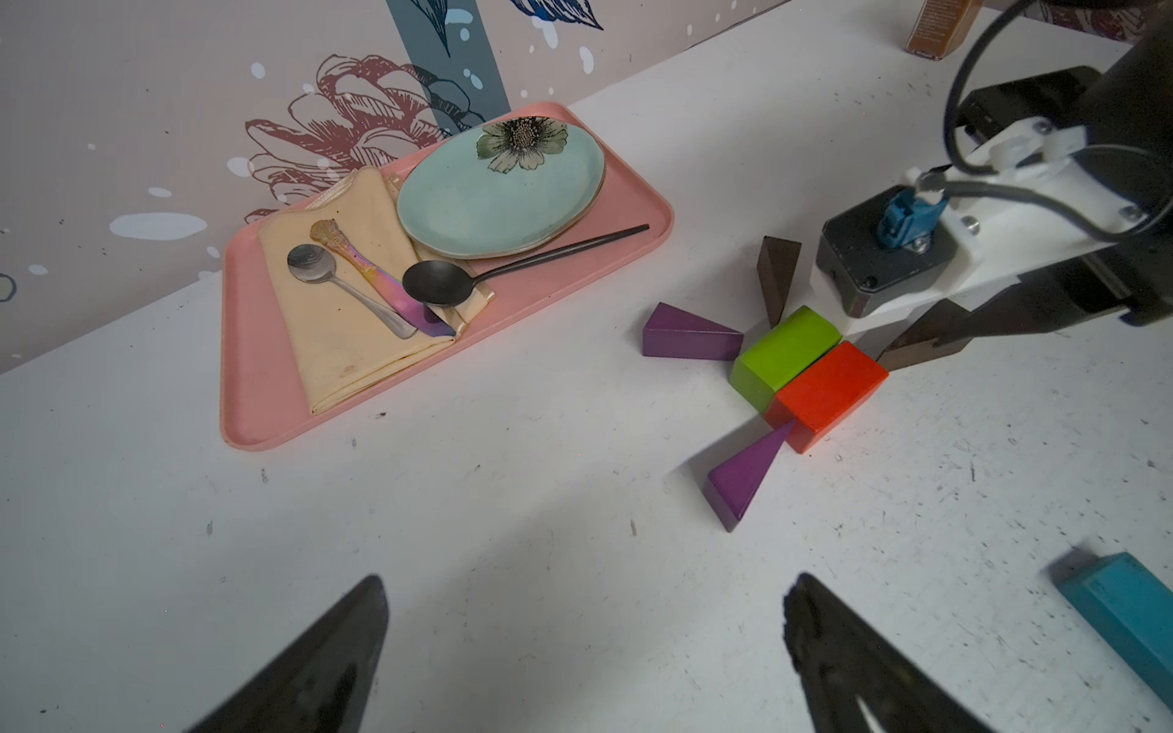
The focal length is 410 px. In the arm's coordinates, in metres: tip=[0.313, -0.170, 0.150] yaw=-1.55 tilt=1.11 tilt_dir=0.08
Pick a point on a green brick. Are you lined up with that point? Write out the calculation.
Green brick: pixel (804, 337)
Spot straight below the gripper: (619, 640)
Gap right in the image ≈ 0.122 m
Gap up in the image ≈ 0.142 m
Image right, in the arm's axes = (cos(yaw), sin(yaw)) = (cos(-1.55), sin(-1.55)) = (0.021, -1.000)
Image up, in the arm's axes = (-sin(yaw), cos(yaw)) = (1.000, 0.021)
Move = gap right × image right + gap up × image up = 0.122 × (0.021, -1.000) + 0.142 × (1.000, 0.021) = (0.145, -0.119) m
Target = tip + move = (0.313, -0.170) + (0.145, -0.119) = (0.458, -0.289) m
Distance to move = √(0.145² + (-0.119)²) = 0.188 m
Lined up (within 0.02 m)? 0.188 ≥ 0.02, so no
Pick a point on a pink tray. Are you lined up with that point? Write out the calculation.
Pink tray: pixel (266, 416)
Spot straight below the gripper: (619, 640)
Gap right in the image ≈ -0.253 m
Gap up in the image ≈ 0.134 m
Image right, in the arm's axes = (cos(yaw), sin(yaw)) = (cos(-1.55), sin(-1.55)) = (0.021, -1.000)
Image up, in the arm's axes = (-sin(yaw), cos(yaw)) = (1.000, 0.021)
Move = gap right × image right + gap up × image up = -0.253 × (0.021, -1.000) + 0.134 × (1.000, 0.021) = (0.129, 0.256) m
Target = tip + move = (0.313, -0.170) + (0.129, 0.256) = (0.442, 0.086) m
Distance to move = √(0.129² + 0.256²) = 0.287 m
Lined up (within 0.02 m)? 0.287 ≥ 0.02, so no
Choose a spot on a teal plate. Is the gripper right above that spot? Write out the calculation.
Teal plate: pixel (511, 181)
Spot straight below the gripper: (619, 640)
Gap right in the image ≈ -0.087 m
Gap up in the image ≈ 0.360 m
Image right, in the arm's axes = (cos(yaw), sin(yaw)) = (cos(-1.55), sin(-1.55)) = (0.021, -1.000)
Image up, in the arm's axes = (-sin(yaw), cos(yaw)) = (1.000, 0.021)
Move = gap right × image right + gap up × image up = -0.087 × (0.021, -1.000) + 0.360 × (1.000, 0.021) = (0.358, 0.095) m
Target = tip + move = (0.313, -0.170) + (0.358, 0.095) = (0.671, -0.075) m
Distance to move = √(0.358² + 0.095²) = 0.370 m
Lined up (within 0.02 m)? 0.370 ≥ 0.02, so no
